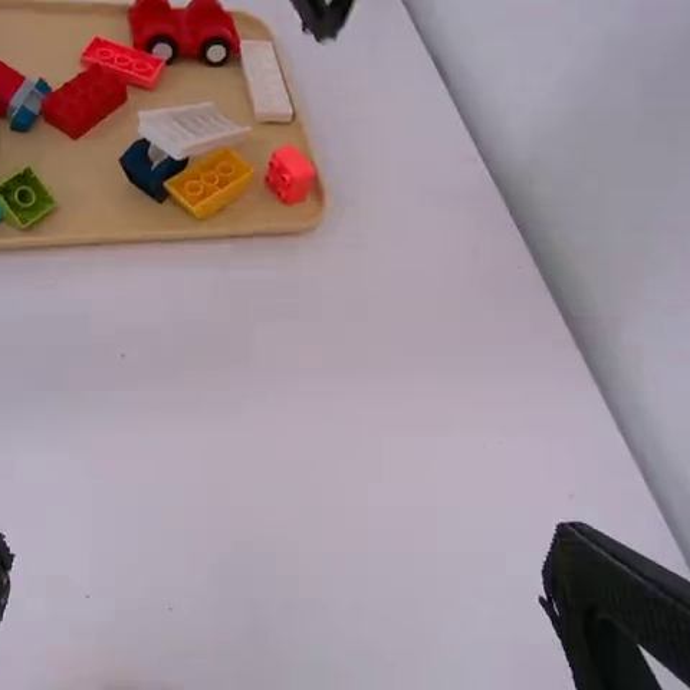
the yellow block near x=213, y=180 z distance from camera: 0.428 metres
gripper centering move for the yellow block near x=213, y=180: left by 0.051 metres; up by 0.003 metres
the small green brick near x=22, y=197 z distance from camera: 0.393 metres
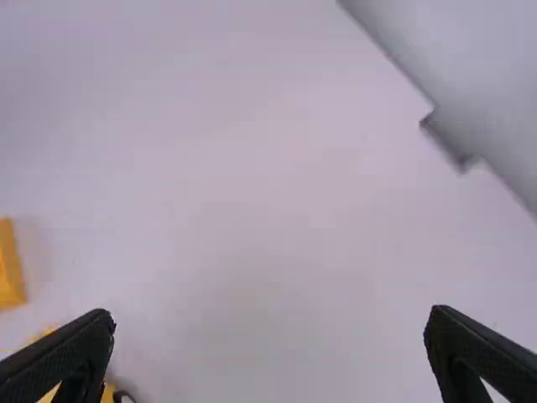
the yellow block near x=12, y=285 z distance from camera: 0.214 metres
